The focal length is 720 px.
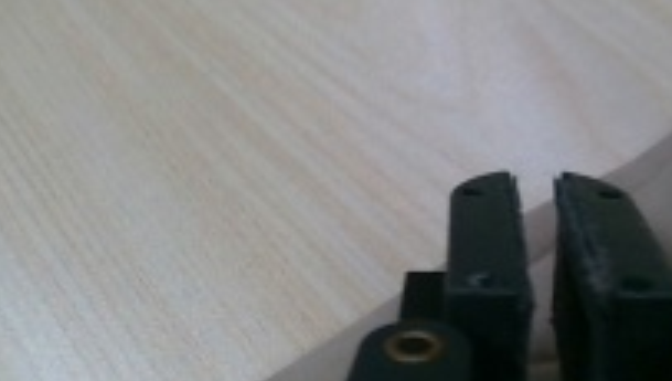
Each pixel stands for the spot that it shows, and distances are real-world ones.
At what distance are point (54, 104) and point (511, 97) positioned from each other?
4.06 inches

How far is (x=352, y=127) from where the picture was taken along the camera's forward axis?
0.154 meters

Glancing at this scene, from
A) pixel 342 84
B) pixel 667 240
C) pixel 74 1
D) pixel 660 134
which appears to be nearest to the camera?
pixel 667 240

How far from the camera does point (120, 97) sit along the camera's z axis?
0.563ft

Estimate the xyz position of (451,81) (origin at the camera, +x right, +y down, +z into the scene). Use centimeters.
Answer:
(2.5, -2.4, 15.3)

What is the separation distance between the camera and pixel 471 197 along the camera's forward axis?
9.6 centimetres

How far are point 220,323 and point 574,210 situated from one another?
0.256ft

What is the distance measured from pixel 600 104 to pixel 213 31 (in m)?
0.090

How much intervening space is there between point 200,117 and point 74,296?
44 millimetres

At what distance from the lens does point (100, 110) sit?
0.561ft

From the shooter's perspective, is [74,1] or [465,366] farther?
[74,1]

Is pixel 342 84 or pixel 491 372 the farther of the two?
pixel 342 84

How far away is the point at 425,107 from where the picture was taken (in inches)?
5.99

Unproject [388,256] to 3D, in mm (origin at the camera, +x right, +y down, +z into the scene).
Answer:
(11, 13, 141)

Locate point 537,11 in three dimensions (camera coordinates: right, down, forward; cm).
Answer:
(4.5, -4.0, 15.6)

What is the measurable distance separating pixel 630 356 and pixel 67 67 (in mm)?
149

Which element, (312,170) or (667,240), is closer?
(667,240)

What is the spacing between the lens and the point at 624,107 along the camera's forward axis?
141 mm

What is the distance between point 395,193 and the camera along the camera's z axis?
14.6cm

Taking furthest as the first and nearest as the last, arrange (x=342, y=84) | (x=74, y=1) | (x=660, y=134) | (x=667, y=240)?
1. (x=74, y=1)
2. (x=342, y=84)
3. (x=660, y=134)
4. (x=667, y=240)

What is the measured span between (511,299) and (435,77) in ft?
0.292

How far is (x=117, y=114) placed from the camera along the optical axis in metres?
0.170

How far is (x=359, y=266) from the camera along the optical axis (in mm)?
141
